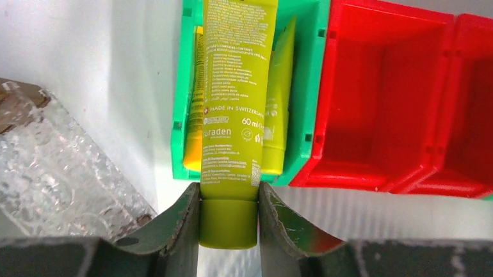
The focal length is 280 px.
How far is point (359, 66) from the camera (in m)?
0.316
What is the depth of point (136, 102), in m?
0.291
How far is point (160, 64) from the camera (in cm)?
28.9
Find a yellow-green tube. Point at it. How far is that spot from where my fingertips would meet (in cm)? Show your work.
Where the fingertips would meet: at (232, 189), depth ≈ 14.9 cm
Yellow-green tube: at (238, 20), depth ≈ 13.9 cm
Ahead = object depth - fingertip depth = 13.9 - 14.9 = -1.0 cm
Right of the fingertips ≈ 0.3 cm
Down from the fingertips ≈ -8.7 cm
Total distance = √(ahead² + right² + down²) = √((-1.0)² + 0.3² + (-8.7)²) = 8.8 cm
